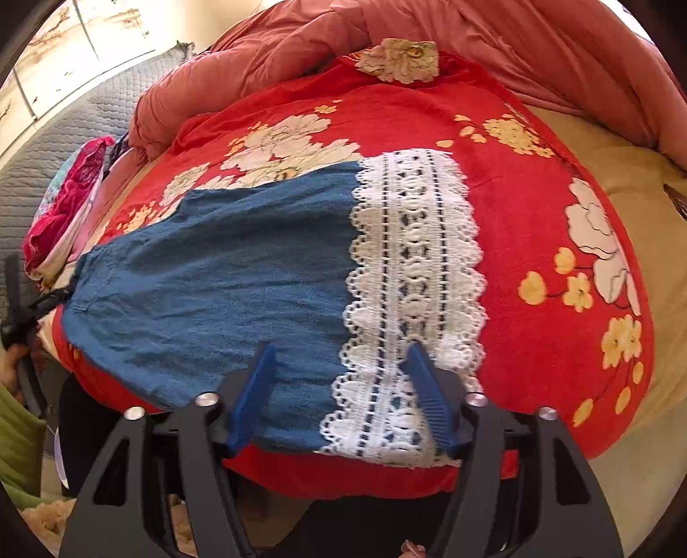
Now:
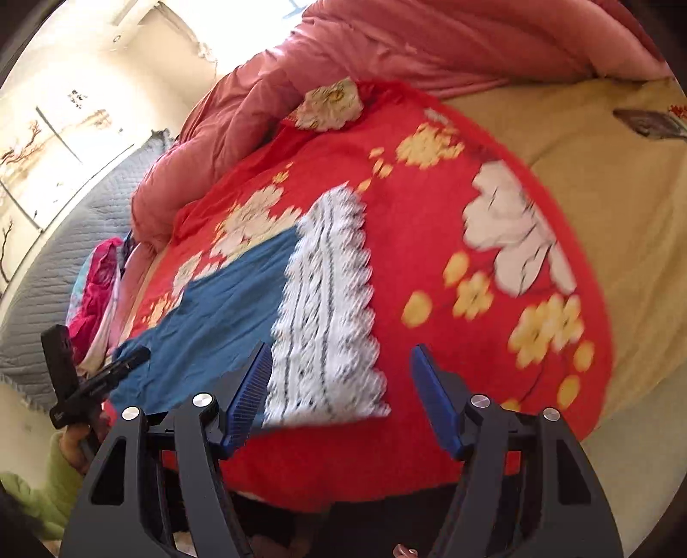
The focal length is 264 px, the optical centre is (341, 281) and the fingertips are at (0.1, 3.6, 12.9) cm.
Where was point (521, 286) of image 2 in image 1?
[610, 297]
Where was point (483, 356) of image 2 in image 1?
[582, 351]
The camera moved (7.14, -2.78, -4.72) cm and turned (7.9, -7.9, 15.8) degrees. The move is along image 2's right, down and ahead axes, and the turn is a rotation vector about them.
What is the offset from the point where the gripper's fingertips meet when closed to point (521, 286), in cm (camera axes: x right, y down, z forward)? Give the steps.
Match in image 1: (610, 297)
Lens distortion: too large to triangulate
Depth ≈ 11.8 cm
Right of the camera ≈ 9.7 cm
Down from the camera ≈ 0.3 cm
Offset = (right, down, depth) - fingertips = (9.7, 0.3, 11.8) - (0.1, 3.6, 12.9) = (9.6, -3.3, -1.1) cm
Is that point where the fingertips would close? no
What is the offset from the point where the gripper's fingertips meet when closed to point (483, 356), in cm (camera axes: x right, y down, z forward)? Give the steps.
Match in image 1: (582, 351)
Lens distortion: too large to triangulate
Depth ≈ 11.6 cm
Right of the camera ≈ 7.2 cm
Down from the camera ≈ 3.8 cm
Offset = (right, down, depth) - fingertips = (7.2, 3.8, 11.6) - (0.1, 3.6, 12.9) = (7.1, 0.2, -1.3) cm
Is that point where the fingertips would close? no
